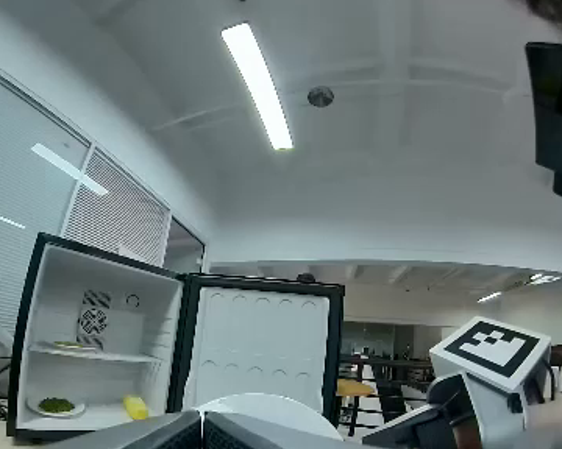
<question>Work out how far the spot at pixel (319, 167) is from the plate seen at (275, 415). Measure in m.</question>
<answer>3.50</answer>
<question>Determine the distance from the spot at pixel (391, 258) to the spot at pixel (397, 251). Measure in m.</question>
<answer>0.11</answer>
<question>Camera distance of the plate seen at (275, 415)? Measure in m.</question>
<answer>0.16</answer>
<question>Which is nearer to us in this shot, the spot at pixel (397, 251) or the spot at pixel (91, 225)?</question>
<answer>spot at pixel (91, 225)</answer>
<question>In the actual world, the spot at pixel (160, 205) is how far from the spot at pixel (27, 162)? Measure in m.</question>
<answer>1.39</answer>
<question>Along the optical axis, what's the offset from the spot at pixel (27, 162) to the spot at pixel (319, 167)? Measure in m.</question>
<answer>2.52</answer>
<question>Depth to the spot at pixel (156, 195), please. Measure in m.</question>
<answer>2.26</answer>
<question>From this vantage point, how far off is the spot at pixel (391, 258)? Measure in m.</question>
<answer>2.89</answer>
